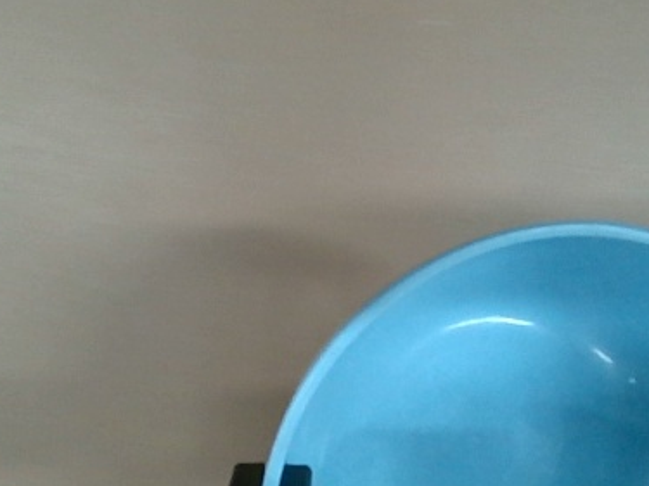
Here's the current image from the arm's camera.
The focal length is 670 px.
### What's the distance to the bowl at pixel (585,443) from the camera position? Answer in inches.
7.3 in

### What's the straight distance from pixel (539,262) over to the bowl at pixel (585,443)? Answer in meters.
0.061 m

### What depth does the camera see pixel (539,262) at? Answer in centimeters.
16.3 cm

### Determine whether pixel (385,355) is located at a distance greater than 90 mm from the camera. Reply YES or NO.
YES

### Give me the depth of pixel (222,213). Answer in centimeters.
26.0 cm

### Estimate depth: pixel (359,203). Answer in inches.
10.5 in

